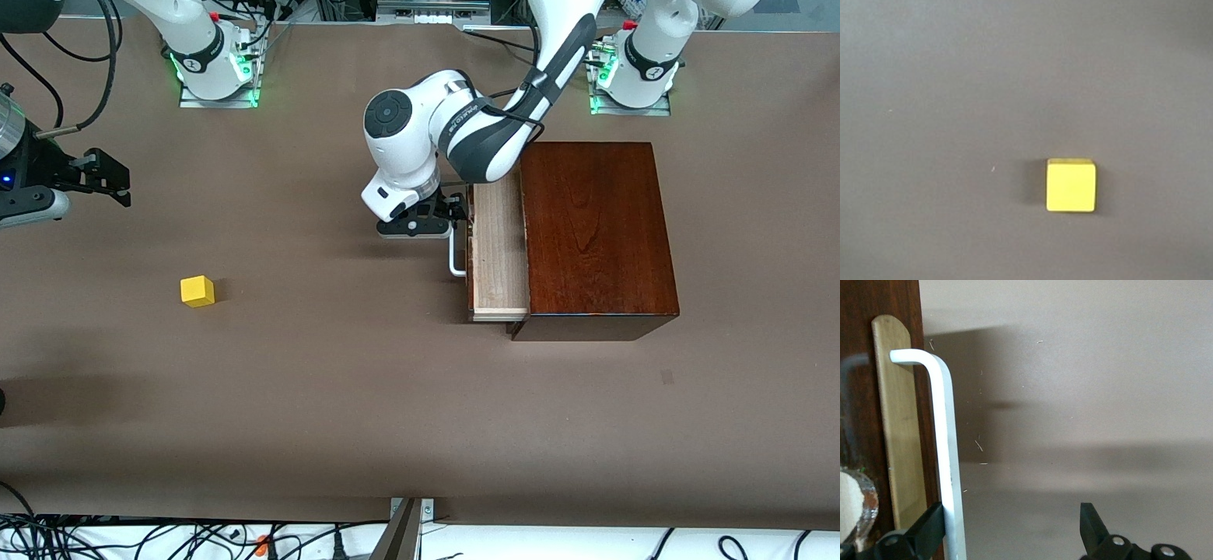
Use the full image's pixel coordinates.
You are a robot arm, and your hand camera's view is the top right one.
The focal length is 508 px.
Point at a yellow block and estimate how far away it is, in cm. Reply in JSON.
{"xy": [1071, 185], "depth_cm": 51.9}
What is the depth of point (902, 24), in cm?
55.1
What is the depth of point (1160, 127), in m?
0.561
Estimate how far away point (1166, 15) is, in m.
0.544
